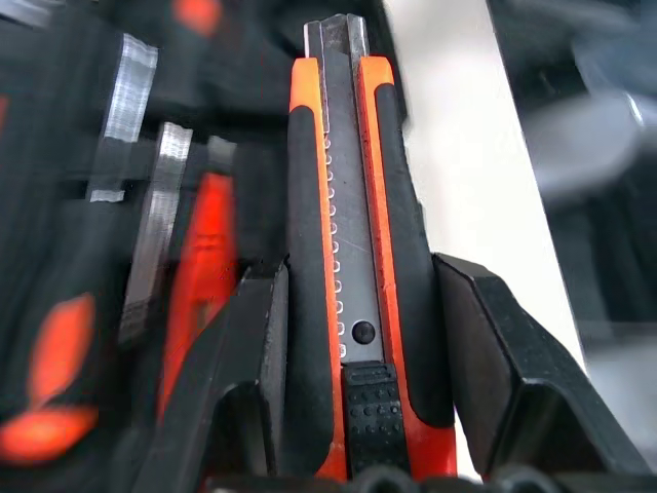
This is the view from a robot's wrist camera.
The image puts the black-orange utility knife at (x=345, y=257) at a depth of ten centimetres.
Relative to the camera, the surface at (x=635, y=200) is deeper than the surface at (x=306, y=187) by twenty-three centimetres.
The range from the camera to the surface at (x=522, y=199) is nineteen centimetres.
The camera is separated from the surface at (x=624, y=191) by thirty-four centimetres.
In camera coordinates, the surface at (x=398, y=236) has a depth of ten centimetres.
